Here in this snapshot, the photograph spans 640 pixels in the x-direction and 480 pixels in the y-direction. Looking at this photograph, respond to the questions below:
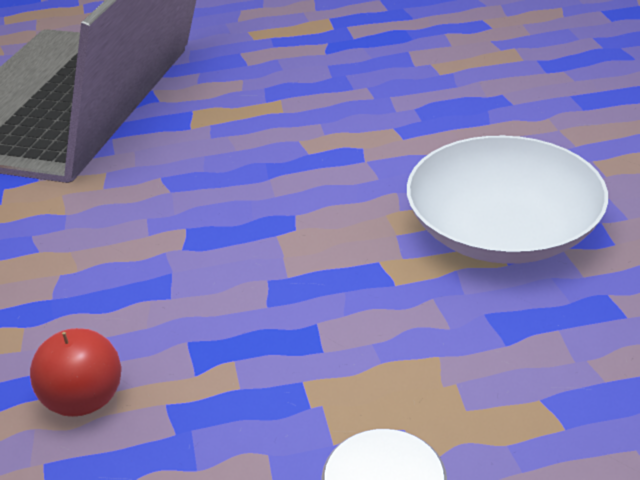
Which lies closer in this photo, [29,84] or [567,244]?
[567,244]

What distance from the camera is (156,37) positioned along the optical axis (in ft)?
3.384

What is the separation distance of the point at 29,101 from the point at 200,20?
27.9cm

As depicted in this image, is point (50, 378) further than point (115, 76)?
No

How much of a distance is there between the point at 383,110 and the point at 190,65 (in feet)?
0.865

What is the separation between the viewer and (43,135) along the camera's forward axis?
1.007 metres

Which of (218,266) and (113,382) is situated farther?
(218,266)

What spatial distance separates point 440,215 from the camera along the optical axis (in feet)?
2.822

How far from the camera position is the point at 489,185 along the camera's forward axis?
0.894m

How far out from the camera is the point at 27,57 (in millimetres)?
1157

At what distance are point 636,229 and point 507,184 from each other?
126 mm

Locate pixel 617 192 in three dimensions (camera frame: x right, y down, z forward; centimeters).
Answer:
(28.4, -4.5, 88.9)

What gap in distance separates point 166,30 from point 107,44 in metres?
0.179

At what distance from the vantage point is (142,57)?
1012mm

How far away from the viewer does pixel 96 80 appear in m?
0.900

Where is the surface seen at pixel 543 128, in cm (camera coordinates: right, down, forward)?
(23.7, -11.8, 98.4)

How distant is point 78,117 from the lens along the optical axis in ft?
2.932
